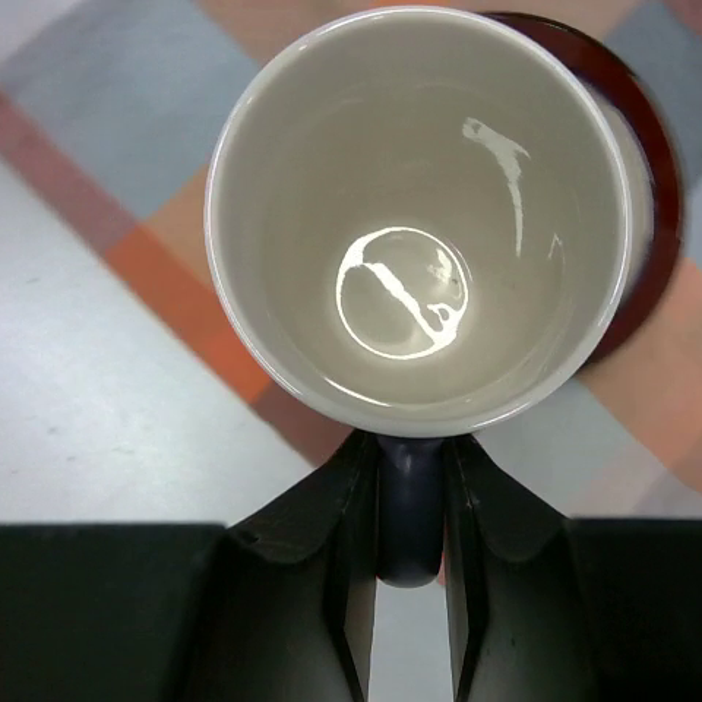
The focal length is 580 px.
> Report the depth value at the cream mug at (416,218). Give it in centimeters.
The depth is 14.6 centimeters.
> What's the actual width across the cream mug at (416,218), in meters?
Roughly 0.077 meters.
